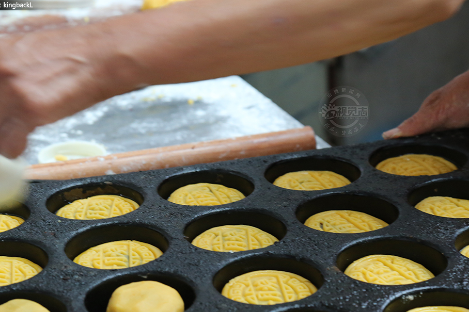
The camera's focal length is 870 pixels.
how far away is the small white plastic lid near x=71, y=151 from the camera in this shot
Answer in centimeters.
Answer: 82.9 centimeters
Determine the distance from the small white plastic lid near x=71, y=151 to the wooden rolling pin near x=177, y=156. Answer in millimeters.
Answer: 144 millimeters
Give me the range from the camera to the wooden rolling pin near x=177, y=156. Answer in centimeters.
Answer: 72.6 centimeters
